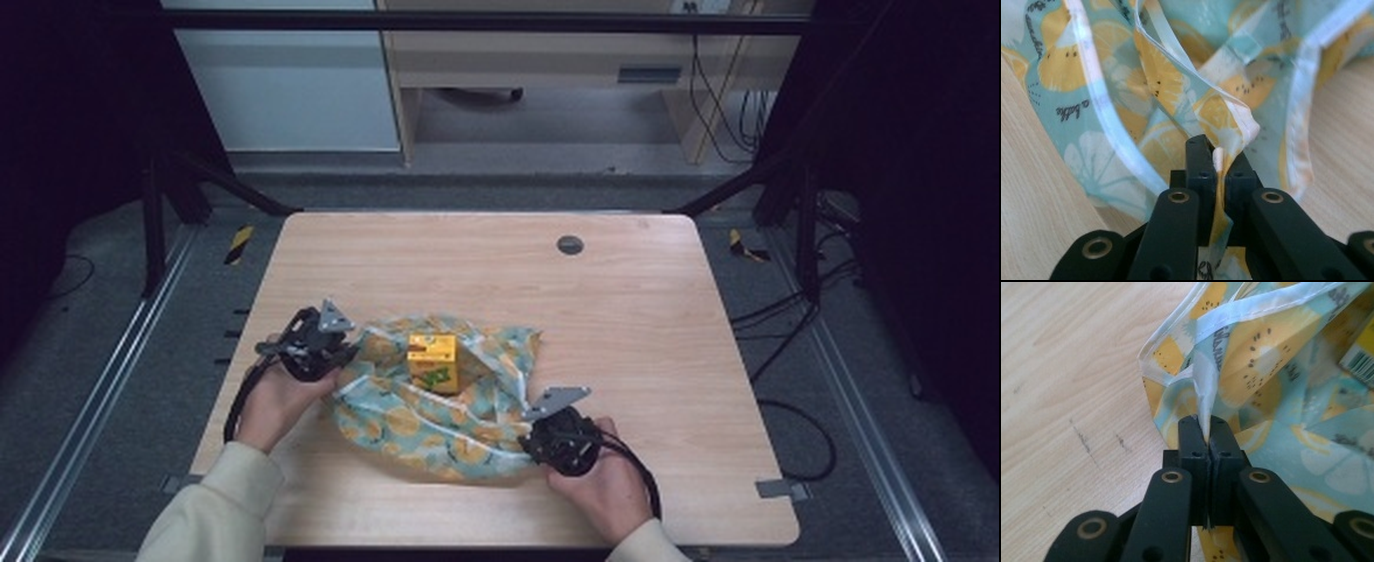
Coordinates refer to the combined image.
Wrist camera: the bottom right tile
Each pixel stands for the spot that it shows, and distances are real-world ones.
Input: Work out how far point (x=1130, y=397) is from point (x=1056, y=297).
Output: 12.2cm
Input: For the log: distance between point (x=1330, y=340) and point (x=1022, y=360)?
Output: 22.0cm
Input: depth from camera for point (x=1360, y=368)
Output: 14.2cm
